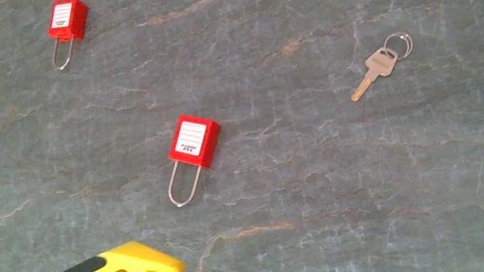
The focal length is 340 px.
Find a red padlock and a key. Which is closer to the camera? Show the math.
Red padlock: pixel (69, 14), depth ≈ 40.9 cm
Key: pixel (380, 64), depth ≈ 29.3 cm
Comparison: 29.3 < 40.9
Answer: key
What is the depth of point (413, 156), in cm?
27.7
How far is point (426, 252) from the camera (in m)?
0.26
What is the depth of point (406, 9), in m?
0.29
